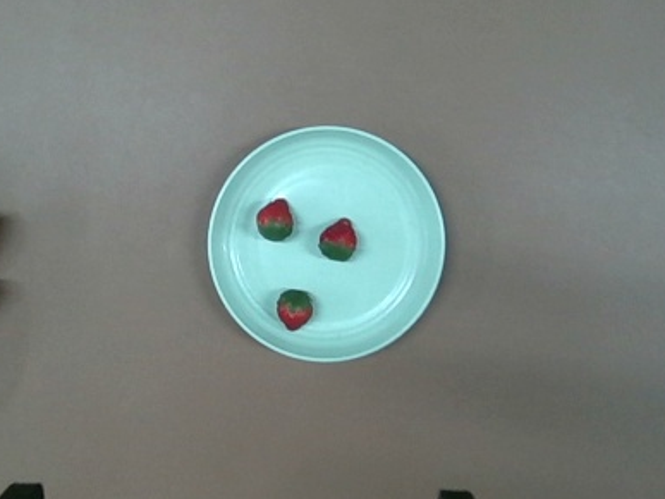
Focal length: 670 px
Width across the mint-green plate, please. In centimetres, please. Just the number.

20

